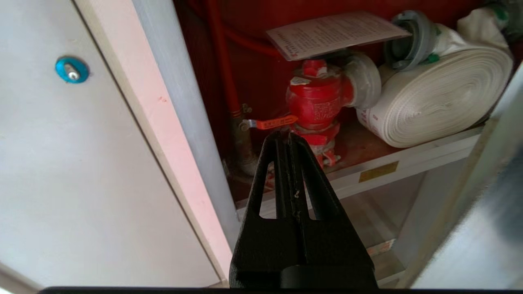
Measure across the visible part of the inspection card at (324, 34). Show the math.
True span ≈ 19.6 cm
Opposite edges: (275, 46), (388, 21)
Span in pixels = √((388 − 275)² + (46 − 21)²) = 116 px
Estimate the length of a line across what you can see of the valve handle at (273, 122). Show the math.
True span ≈ 10.3 cm
Opposite edges: (239, 126), (296, 120)
Span in pixels = √((296 − 239)² + (126 − 120)²) = 57 px
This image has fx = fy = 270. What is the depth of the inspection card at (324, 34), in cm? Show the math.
Depth = focal length × true span ÷ span in pixels = 270 × 19.6 ÷ 116 = 45.6 cm
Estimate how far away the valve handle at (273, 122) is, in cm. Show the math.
Depth = focal length × true span ÷ span in pixels = 270 × 10.3 ÷ 57 = 48.8 cm
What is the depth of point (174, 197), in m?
0.764
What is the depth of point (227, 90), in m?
0.455
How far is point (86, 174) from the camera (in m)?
0.630
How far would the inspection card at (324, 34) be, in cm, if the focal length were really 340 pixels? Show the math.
Depth = focal length × true span ÷ span in pixels = 340 × 19.6 ÷ 116 = 57.4 cm
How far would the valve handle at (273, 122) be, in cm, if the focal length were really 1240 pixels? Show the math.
Depth = focal length × true span ÷ span in pixels = 1240 × 10.3 ÷ 57 = 224.1 cm
